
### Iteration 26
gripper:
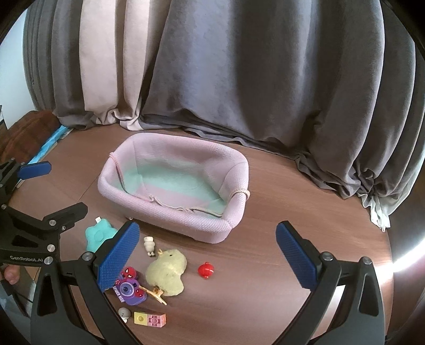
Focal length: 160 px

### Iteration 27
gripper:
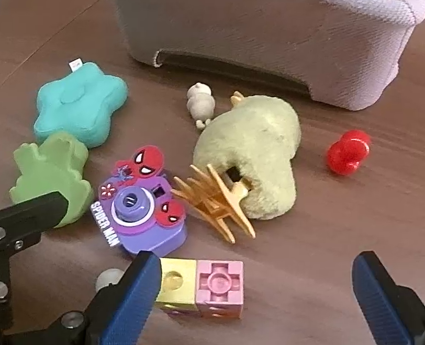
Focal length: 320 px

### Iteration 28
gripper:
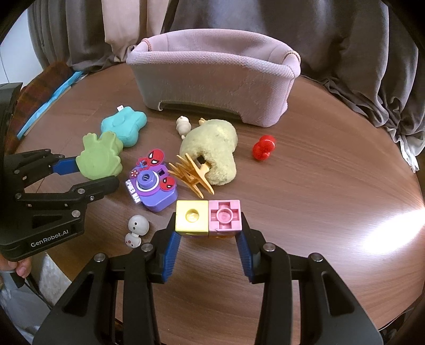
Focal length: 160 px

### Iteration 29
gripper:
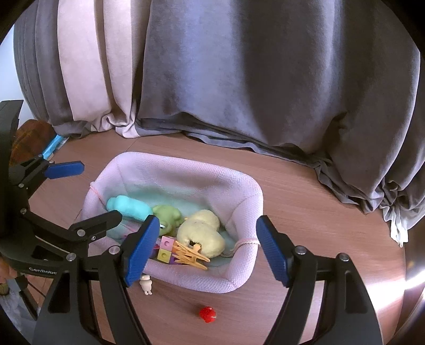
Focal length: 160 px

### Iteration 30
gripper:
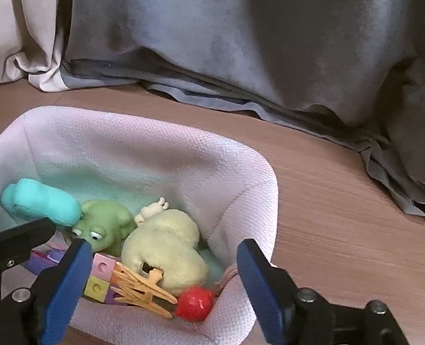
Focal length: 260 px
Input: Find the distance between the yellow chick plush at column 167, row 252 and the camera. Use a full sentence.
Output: The distance between the lens and the yellow chick plush at column 167, row 252 is 16.1 cm.
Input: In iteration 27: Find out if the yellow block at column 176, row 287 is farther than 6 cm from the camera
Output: Yes
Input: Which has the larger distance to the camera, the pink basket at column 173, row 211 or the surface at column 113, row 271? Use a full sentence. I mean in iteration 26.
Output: Given the pink basket at column 173, row 211 and the surface at column 113, row 271, the farther one from the lens is the pink basket at column 173, row 211.
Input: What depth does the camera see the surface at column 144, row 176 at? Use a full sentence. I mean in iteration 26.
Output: The distance from the camera to the surface at column 144, row 176 is 33.0 cm.
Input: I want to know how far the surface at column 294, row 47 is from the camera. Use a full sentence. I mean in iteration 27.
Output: From where the picture was taken, the surface at column 294, row 47 is about 19.2 cm away.
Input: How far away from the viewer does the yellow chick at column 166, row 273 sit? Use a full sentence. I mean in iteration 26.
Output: From the lens, the yellow chick at column 166, row 273 is about 18.9 cm away.
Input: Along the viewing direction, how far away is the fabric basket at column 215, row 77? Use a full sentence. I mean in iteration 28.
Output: The fabric basket at column 215, row 77 is at a depth of 16.2 cm.
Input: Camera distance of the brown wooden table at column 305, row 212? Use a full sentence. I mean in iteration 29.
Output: The distance between the lens and the brown wooden table at column 305, row 212 is 29.3 cm.
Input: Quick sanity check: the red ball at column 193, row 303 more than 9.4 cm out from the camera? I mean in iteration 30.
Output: Yes
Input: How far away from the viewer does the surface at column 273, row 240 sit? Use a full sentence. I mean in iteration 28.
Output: The surface at column 273, row 240 is at a depth of 14.0 cm.
